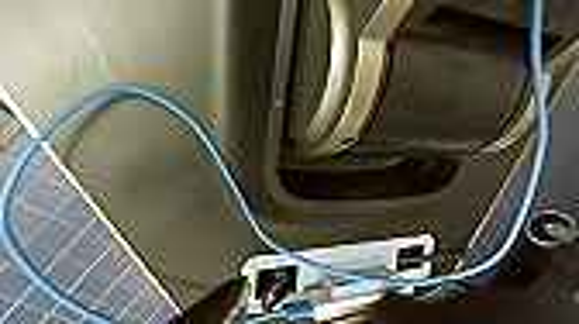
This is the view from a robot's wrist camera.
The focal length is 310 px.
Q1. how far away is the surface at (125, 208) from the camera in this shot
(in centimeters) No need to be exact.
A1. 22 centimeters or so.

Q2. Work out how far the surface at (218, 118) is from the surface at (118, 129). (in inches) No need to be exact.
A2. That's roughly 3 inches.

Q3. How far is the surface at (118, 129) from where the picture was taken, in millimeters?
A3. That's 206 millimeters.

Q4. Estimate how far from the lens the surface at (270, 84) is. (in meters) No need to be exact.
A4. 0.21 meters.

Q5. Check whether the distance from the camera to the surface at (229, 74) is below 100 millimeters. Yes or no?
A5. No

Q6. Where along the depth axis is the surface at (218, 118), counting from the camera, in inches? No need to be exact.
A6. Somewhere near 9 inches.

